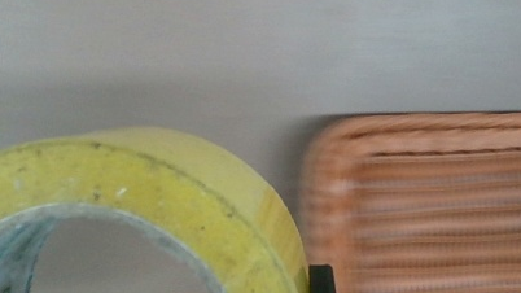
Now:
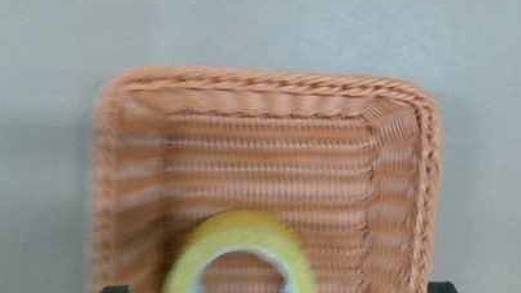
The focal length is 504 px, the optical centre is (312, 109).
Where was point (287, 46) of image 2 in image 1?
[474, 73]
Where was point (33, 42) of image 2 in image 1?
[201, 90]
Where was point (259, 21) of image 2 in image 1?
[445, 48]
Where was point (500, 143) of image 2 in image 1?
out of view
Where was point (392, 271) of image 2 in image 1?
out of view
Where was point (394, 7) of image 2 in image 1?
out of view
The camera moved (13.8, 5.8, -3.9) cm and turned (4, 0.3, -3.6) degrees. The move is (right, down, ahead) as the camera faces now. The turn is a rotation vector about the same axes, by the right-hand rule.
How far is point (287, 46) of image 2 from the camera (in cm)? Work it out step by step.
Same point in image 1: (474, 73)
Lens distortion: small
Without the rotation = (474, 73) rotated by (-4, -0.3, 3.6) degrees = (472, 118)
Disparity in x = 472 - 287 = 185 px
Pixels from centre = 472 - 312 = 160 px
Depth = (focal length * move right - pixels from centre * move ahead) / disparity = (504 * 13.8 - 160 * (-3.9)) / 185 = (6955.2 - (-624)) / 185 = 7579.2 / 185 = 41.0 cm
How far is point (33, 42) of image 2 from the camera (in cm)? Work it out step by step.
Same point in image 1: (201, 90)
Lens distortion: small
Without the rotation = (201, 90) rotated by (-4, -0.3, 3.6) degrees = (199, 118)
Disparity in x = 199 - 33 = 166 px
Pixels from centre = 199 - 312 = -113 px
Depth = (focal length * move right - pixels from centre * move ahead) / disparity = (504 * 13.8 - (-113) * (-3.9)) / 166 = (6955.2 - 440.7) / 166 = 6514.5 / 166 = 39.2 cm
